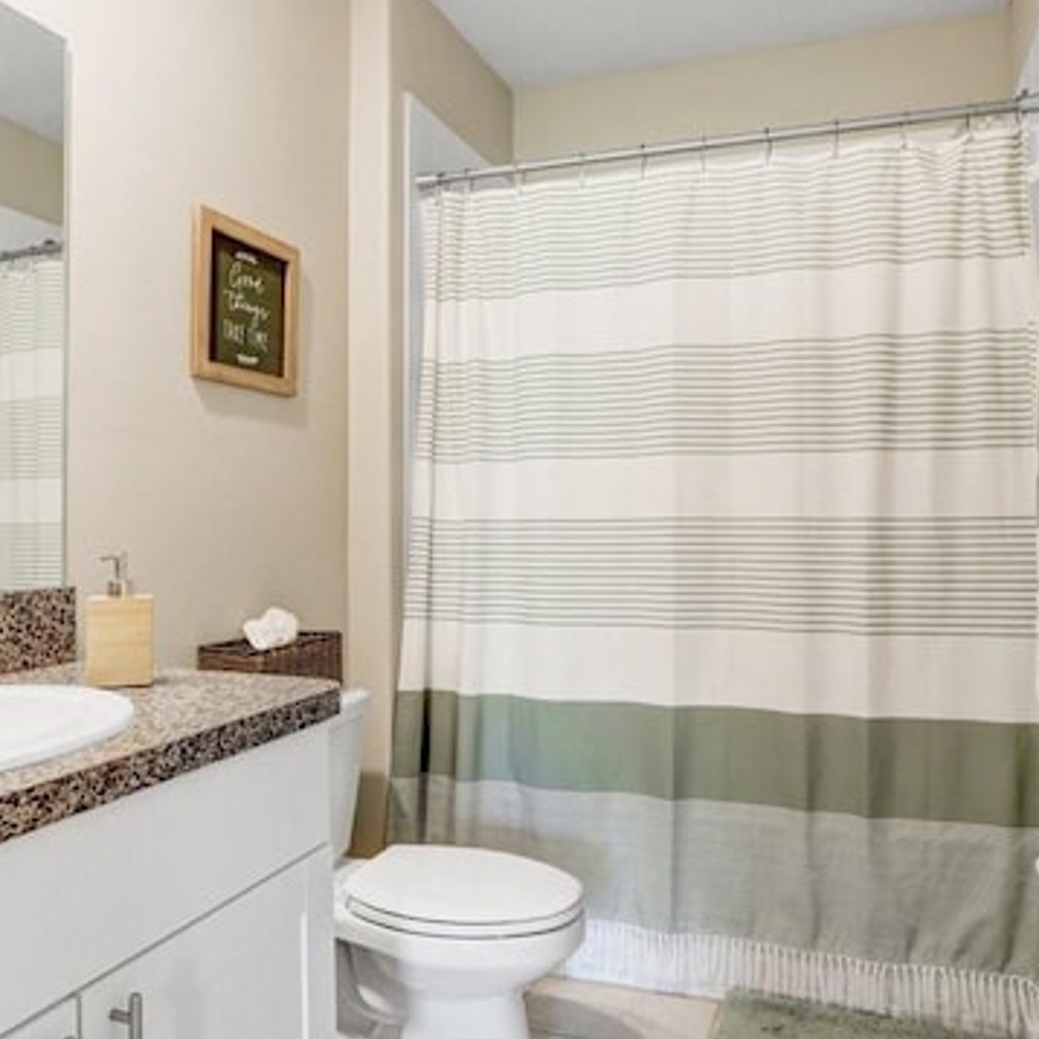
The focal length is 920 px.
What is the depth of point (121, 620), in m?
1.271
